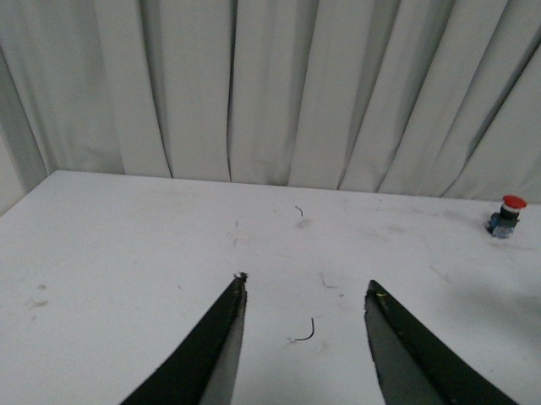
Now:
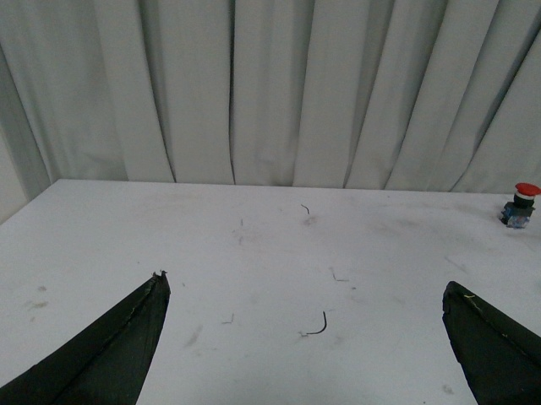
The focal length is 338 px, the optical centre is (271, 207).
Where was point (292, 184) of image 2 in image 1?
[287, 184]
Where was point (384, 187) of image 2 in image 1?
[377, 190]
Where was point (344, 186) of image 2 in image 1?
[338, 188]
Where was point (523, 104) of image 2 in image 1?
[517, 117]
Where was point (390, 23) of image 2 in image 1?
[392, 33]
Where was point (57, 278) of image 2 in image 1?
[56, 276]
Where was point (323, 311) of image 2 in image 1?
[311, 318]
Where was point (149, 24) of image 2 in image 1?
[149, 22]
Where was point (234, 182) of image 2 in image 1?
[230, 180]
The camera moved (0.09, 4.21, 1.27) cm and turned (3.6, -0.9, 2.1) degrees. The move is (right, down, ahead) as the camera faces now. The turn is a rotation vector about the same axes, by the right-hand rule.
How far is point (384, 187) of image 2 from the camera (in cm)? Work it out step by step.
In image 1: (377, 190)
Lens distortion: small
Corrected for the turn = (377, 190) rotated by (-3.6, 0.9, -2.1) degrees = (382, 207)
Disparity in y = 207 - 187 = 20 px
Pixels from centre = 207 - 207 = 0 px
Depth = (focal length * move down - pixels from centre * move ahead) / disparity = (338 * 4.21 - 0 * 1.27) / 20 = (1422.98 - 0) / 20 = 1422.98 / 20 = 71.1 cm
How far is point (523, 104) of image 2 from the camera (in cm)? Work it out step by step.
In image 1: (517, 117)
Lens distortion: small
Corrected for the turn = (517, 117) rotated by (-3.6, 0.9, -2.1) degrees = (518, 130)
Disparity in y = 130 - 104 = 26 px
Pixels from centre = 130 - 207 = -77 px
Depth = (focal length * move down - pixels from centre * move ahead) / disparity = (338 * 4.21 - (-77) * 1.27) / 26 = (1422.98 - (-97.79)) / 26 = 1520.77 / 26 = 58.5 cm
